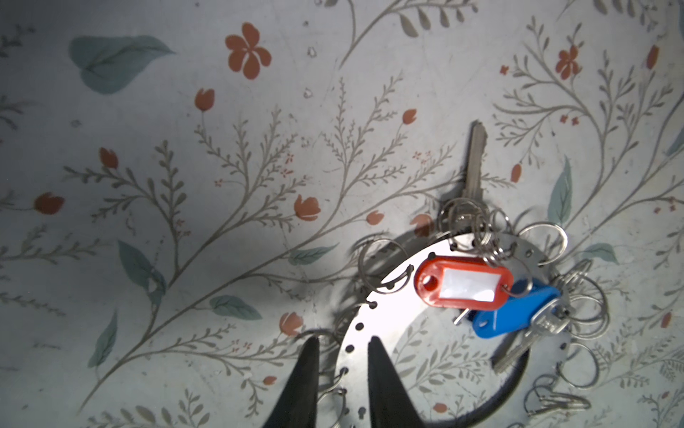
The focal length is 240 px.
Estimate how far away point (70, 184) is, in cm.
9.1
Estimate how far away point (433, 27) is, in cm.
10.0
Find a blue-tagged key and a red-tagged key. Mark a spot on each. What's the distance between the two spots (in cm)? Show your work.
Blue-tagged key: pixel (514, 313), depth ≈ 12.3 cm
Red-tagged key: pixel (463, 284), depth ≈ 11.2 cm
Gap across the image ≈ 3.6 cm
Depth gap = 12.3 − 11.2 = 1.1 cm
Total distance = √(gap across the image² + depth gap²) = √(3.6² + 1.1²) = 3.8 cm
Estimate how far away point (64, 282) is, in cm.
9.7
